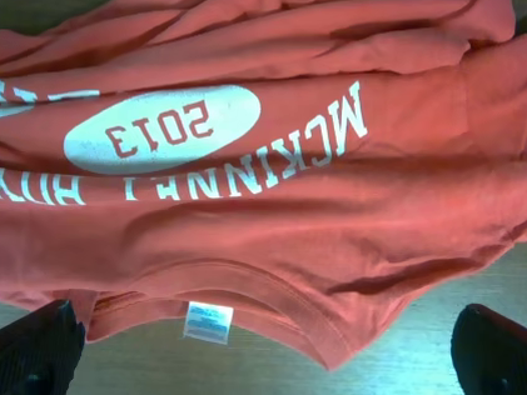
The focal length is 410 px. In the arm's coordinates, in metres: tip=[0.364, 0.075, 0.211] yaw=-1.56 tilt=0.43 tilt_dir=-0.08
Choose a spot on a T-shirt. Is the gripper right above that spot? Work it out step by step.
T-shirt: at (267, 145)
Going straight down, the gripper lands at: (254, 223)
Gap right in the picture ≈ 0.010 m
Gap up in the picture ≈ 0.058 m
Picture right, in the arm's axes = (cos(yaw), sin(yaw)) = (cos(-1.56), sin(-1.56)) = (0.011, -1.000)
Picture up, in the arm's axes = (-sin(yaw), cos(yaw)) = (1.000, 0.011)
Move = gap right · picture right + gap up · picture up = 0.010 · (0.011, -1.000) + 0.058 · (1.000, 0.011) = (0.058, -0.009) m
Target = tip + move = (0.364, 0.075) + (0.058, -0.009) = (0.422, 0.066) m
Length of the move = √(0.058² + (-0.009)²) = 0.059 m
Lined up (within 0.02 m)? 0.059 ≥ 0.02, so no
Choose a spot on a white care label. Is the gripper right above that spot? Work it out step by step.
White care label: at (209, 318)
Going straight down, the gripper lands at: (254, 223)
Gap right in the picture ≈ -0.033 m
Gap up in the picture ≈ -0.075 m
Picture right, in the arm's axes = (cos(yaw), sin(yaw)) = (cos(-1.56), sin(-1.56)) = (0.011, -1.000)
Picture up, in the arm's axes = (-sin(yaw), cos(yaw)) = (1.000, 0.011)
Move = gap right · picture right + gap up · picture up = -0.033 · (0.011, -1.000) + (-0.075) · (1.000, 0.011) = (-0.075, 0.032) m
Target = tip + move = (0.364, 0.075) + (-0.075, 0.032) = (0.289, 0.107) m
Length of the move = √((-0.075)² + 0.032²) = 0.082 m
Lined up (within 0.02 m)? 0.082 ≥ 0.02, so no
